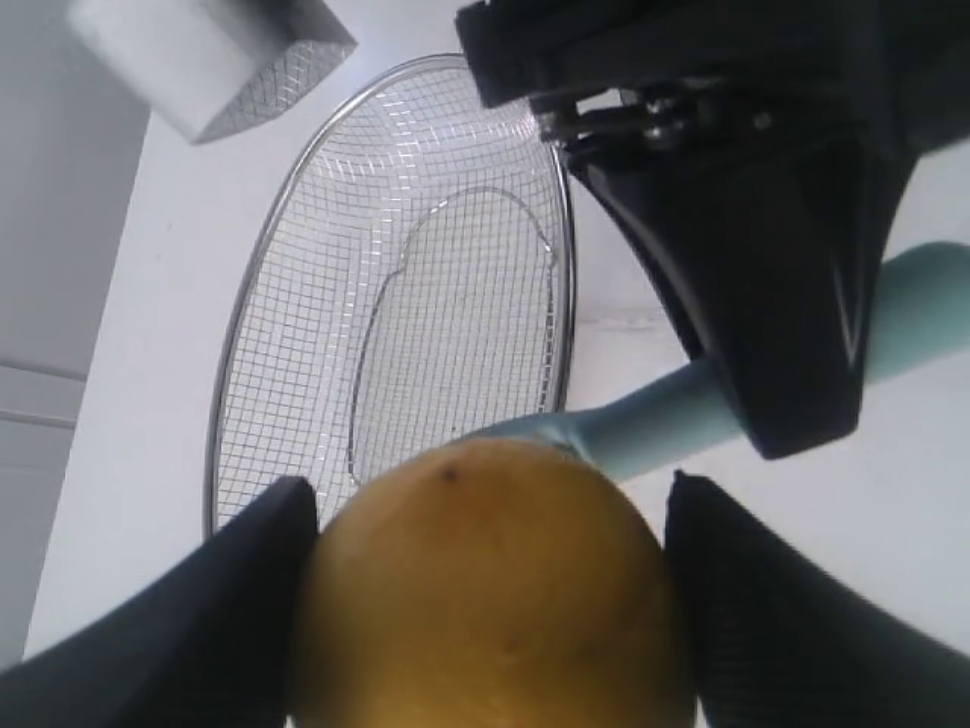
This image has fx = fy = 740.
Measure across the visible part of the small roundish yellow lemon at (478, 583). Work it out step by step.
Real size ≈ 4.8 cm
Edge pixels: (305, 583), (670, 583)
Size in the image = 670 − 305 = 365 px
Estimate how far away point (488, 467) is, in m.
0.099
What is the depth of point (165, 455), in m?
0.528
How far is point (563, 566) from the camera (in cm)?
9.0
